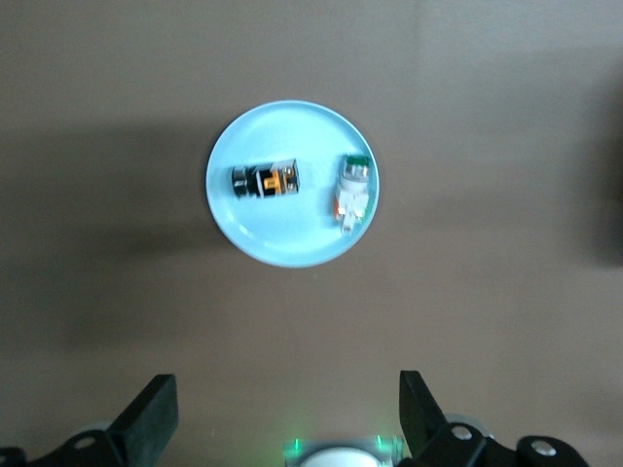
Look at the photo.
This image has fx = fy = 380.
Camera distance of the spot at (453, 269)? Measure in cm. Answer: approximately 47 centimeters
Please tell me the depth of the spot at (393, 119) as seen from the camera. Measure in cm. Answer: approximately 39 centimeters
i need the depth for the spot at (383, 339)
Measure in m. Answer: approximately 0.51 meters
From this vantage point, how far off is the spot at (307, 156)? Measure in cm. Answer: approximately 40 centimeters
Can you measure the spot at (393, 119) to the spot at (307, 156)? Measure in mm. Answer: approximately 98 millimeters
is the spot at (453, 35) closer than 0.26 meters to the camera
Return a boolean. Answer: false
